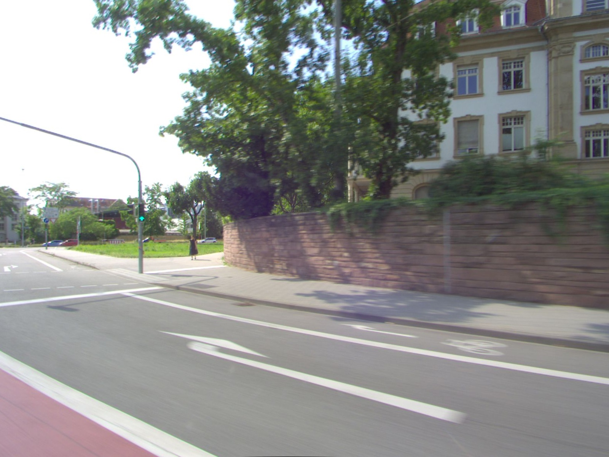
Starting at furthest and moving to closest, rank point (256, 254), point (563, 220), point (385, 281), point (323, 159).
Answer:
point (256, 254), point (323, 159), point (385, 281), point (563, 220)

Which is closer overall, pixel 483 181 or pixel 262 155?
pixel 483 181

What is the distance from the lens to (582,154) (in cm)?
2612

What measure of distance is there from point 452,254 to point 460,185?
1.77 m

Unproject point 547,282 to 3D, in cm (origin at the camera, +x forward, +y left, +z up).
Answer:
(874, -550, -119)

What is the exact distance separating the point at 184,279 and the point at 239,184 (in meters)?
4.74

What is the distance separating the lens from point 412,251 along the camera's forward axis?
10660 mm

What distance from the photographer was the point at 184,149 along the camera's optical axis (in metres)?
12.4

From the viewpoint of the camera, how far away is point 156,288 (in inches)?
469

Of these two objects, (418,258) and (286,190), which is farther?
(286,190)

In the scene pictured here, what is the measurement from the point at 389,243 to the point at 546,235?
12.6ft

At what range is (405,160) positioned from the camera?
16.3 m

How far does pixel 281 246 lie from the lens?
15.0 m

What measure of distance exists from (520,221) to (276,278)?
782 cm

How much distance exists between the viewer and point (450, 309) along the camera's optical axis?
831cm

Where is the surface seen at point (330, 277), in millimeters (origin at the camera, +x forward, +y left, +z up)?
(12794, -871, -1608)

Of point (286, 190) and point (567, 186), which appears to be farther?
point (286, 190)

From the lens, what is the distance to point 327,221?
12.9 metres

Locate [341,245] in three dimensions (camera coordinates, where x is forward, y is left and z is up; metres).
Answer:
(12.41, -1.22, -0.55)

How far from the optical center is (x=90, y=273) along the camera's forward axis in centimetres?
1675

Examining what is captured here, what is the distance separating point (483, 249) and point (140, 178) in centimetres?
1462

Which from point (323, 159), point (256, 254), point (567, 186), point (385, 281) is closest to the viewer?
point (567, 186)

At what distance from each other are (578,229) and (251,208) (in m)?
12.3
